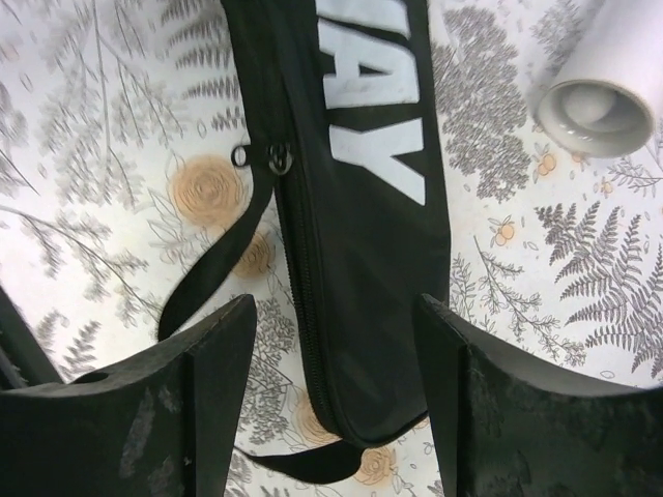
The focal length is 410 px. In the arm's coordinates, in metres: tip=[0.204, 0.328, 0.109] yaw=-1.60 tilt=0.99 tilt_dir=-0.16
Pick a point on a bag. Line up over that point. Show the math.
Bag: pixel (335, 72)
Where the gripper would land: (317, 304)
Gap right in the picture ≈ 0.011 m
Gap up in the picture ≈ 0.115 m
Picture right, in the arm's axes = (cos(yaw), sin(yaw)) = (cos(-1.60), sin(-1.60)) = (-0.029, -1.000)
Picture up, in the arm's axes = (-sin(yaw), cos(yaw)) = (1.000, -0.029)
Move = gap right × picture right + gap up × picture up = 0.011 × (-0.029, -1.000) + 0.115 × (1.000, -0.029) = (0.115, -0.014) m
Target = tip + move = (0.204, 0.328) + (0.115, -0.014) = (0.319, 0.314) m
Length of the move = √(0.115² + (-0.014)²) = 0.116 m
Lined up already (within 0.02 m)? 0.116 ≥ 0.02, so no
